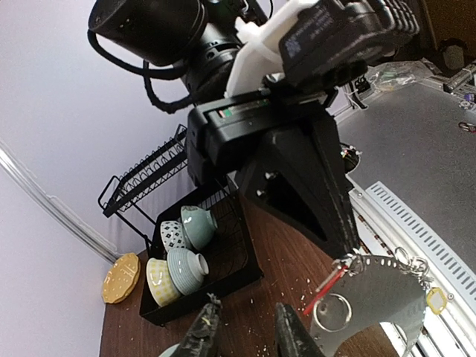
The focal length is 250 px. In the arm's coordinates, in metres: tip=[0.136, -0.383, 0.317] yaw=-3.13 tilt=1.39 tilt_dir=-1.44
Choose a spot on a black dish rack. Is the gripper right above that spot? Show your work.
Black dish rack: at (236, 272)
Going straight down, the gripper lands: below the image
Offset right in the image ≈ -0.170 m
Offset up in the image ≈ 0.206 m
Image right, in the arm's axes = (cos(yaw), sin(yaw)) = (cos(-3.13), sin(-3.13)) = (-1.000, -0.012)
Image up, in the arm's axes = (-sin(yaw), cos(yaw)) = (0.012, -1.000)
Move = offset right · image right + offset up · image up = -0.170 · (-1.000, -0.012) + 0.206 · (0.012, -1.000) = (0.172, -0.204) m
Goal = tip + move = (0.136, -0.383) + (0.172, -0.204) = (0.308, -0.587) m
Length of the move = √(0.172² + (-0.204)²) = 0.267 m
Lined up (within 0.02 m)? 0.267 ≥ 0.02, so no
